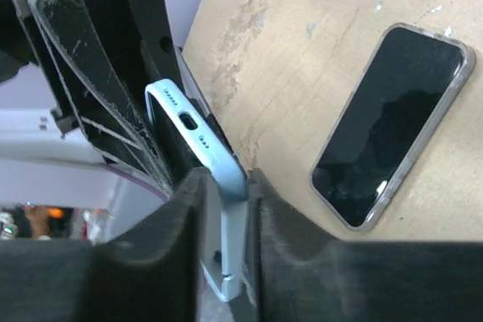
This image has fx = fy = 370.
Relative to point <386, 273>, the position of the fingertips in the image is higher.
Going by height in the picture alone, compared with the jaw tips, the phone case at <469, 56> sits higher.
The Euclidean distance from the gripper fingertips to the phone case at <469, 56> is 180 millimetres.
